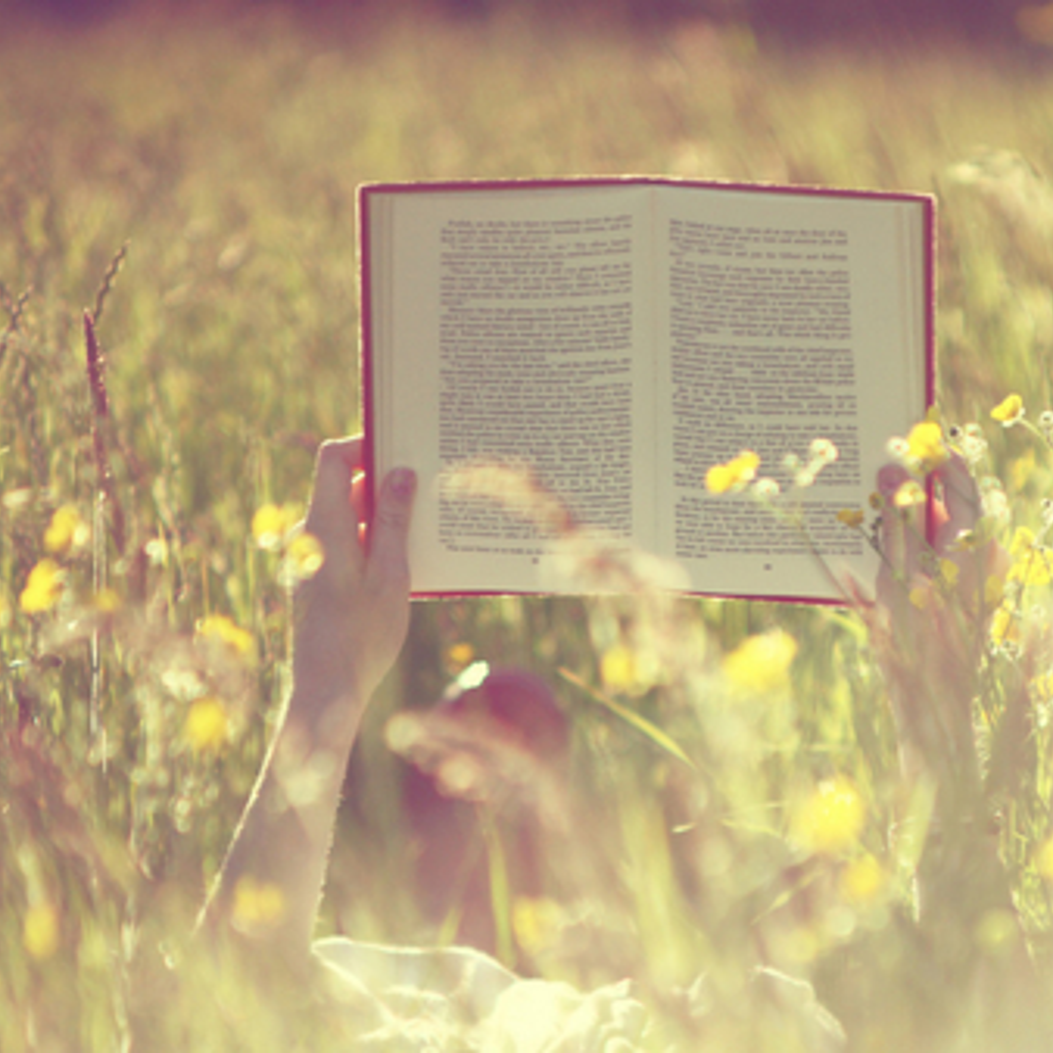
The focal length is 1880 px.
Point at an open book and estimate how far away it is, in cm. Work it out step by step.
Pixel: (646, 366)
Opposite edges: (366, 366), (933, 372)
Apparent size = √((933 − 366)² + (372 − 366)²) = 567 px
Physical size ≈ 25.0 cm
Depth = focal length × physical size / apparent size = 1880 × 25.0 / 567 = 82.9 cm
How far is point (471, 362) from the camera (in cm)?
83.2
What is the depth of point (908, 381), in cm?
82.5
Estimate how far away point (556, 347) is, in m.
0.830
